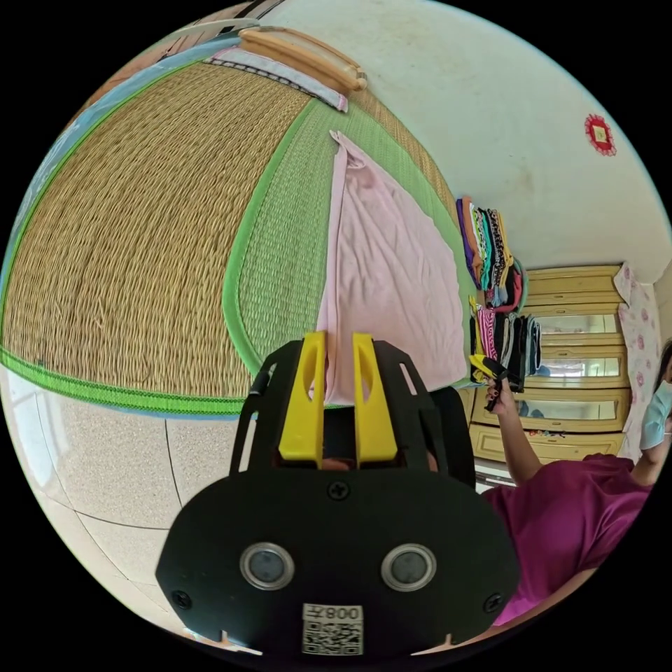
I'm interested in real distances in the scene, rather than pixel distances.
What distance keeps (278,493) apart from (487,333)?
124.9 cm

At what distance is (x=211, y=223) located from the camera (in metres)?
0.174

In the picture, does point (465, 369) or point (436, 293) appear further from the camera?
point (465, 369)

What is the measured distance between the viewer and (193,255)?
16.5 centimetres

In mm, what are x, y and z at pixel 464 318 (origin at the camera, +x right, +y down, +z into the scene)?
(647, -116, 878)

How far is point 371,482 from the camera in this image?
0.049 metres

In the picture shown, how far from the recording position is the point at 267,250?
0.221 meters

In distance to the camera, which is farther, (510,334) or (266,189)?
(510,334)

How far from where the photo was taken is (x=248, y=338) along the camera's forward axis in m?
0.203

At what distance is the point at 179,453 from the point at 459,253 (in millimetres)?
1706

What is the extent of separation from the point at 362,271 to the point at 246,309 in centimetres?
20.0

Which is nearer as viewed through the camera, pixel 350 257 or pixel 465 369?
pixel 350 257

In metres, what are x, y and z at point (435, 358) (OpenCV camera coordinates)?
(0.282, 0.051, 0.522)

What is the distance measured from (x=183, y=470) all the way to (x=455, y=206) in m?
2.137

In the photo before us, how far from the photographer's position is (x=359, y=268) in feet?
1.022

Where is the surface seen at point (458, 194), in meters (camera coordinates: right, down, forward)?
(0.861, -1.042, 1.009)

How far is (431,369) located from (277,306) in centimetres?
44.4

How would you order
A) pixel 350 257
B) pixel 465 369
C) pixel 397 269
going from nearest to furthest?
pixel 350 257 → pixel 397 269 → pixel 465 369

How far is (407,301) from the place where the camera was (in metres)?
0.417

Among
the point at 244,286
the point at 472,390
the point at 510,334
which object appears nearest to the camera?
the point at 244,286

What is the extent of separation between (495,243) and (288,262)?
1.326 m

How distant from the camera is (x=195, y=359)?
168 mm

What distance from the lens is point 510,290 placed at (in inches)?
52.75
